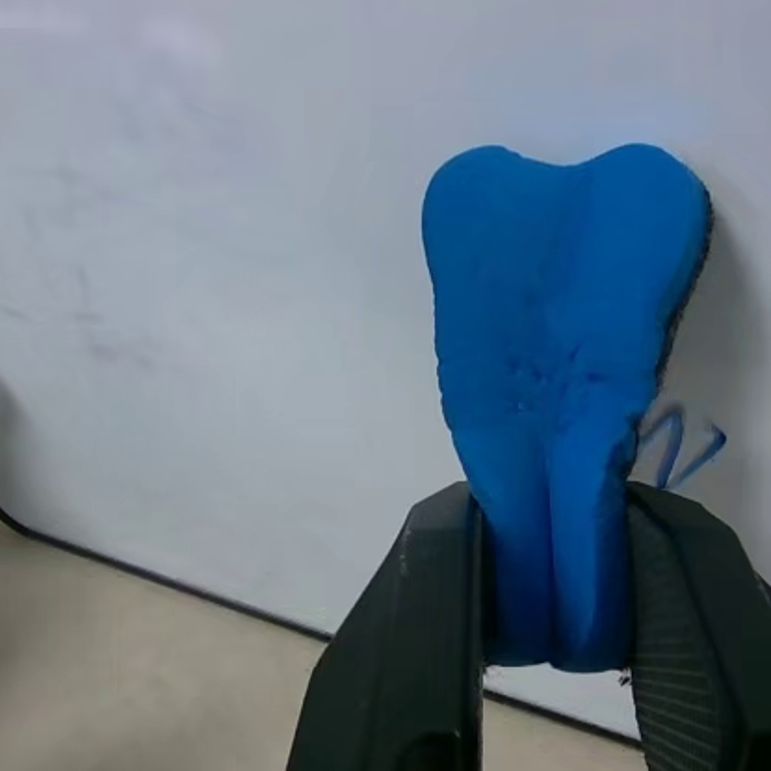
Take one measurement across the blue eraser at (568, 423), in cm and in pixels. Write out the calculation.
Real span ≈ 6.2 cm
Opposite edges: (565, 167), (572, 670)
Apparent span = √((572 - 565)² + (670 - 167)²) = 503 px
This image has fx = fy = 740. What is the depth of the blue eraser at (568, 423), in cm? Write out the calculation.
Distance = focal length × real span / apparent span = 740 × 6.2 / 503 = 9.1 cm
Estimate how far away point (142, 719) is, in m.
0.19
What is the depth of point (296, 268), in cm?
12.5
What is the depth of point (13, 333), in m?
0.16
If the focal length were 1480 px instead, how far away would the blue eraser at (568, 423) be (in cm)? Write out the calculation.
Distance = focal length × real span / apparent span = 1480 × 6.2 / 503 = 18.2 cm
